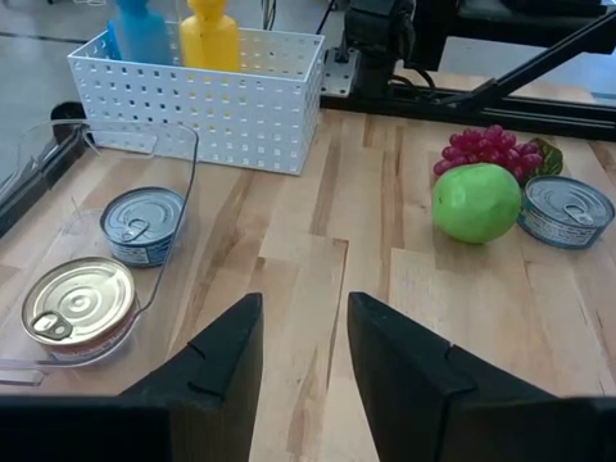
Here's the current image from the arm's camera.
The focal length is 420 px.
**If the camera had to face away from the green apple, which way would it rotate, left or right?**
left

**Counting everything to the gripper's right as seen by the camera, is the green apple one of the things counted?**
yes

